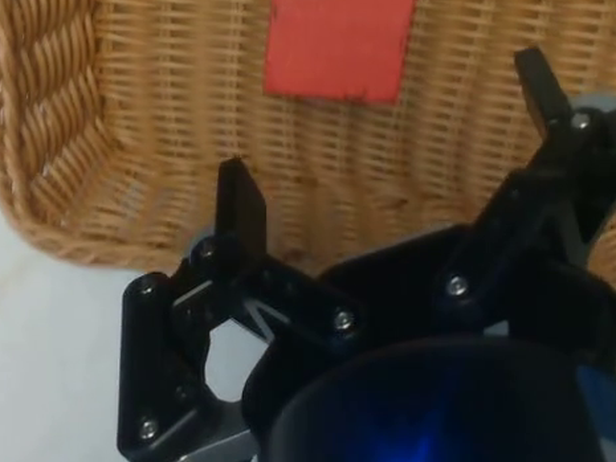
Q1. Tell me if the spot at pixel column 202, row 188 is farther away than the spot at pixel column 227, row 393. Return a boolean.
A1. False

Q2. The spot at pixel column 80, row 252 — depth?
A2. Roughly 0.34 m

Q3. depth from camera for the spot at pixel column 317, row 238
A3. Roughly 0.35 m

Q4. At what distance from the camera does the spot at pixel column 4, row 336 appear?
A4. Roughly 0.42 m

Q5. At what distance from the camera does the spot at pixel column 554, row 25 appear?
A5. Roughly 0.34 m

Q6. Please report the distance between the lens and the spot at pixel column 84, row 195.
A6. Roughly 0.35 m

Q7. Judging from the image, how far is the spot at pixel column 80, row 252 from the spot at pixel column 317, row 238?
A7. Roughly 0.10 m

